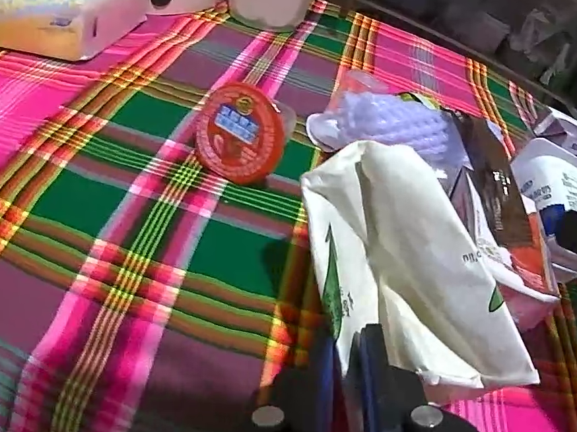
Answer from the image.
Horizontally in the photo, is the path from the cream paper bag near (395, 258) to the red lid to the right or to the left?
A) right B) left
B
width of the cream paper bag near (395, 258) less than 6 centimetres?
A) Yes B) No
A
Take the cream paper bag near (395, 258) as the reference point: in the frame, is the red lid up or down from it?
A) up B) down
A
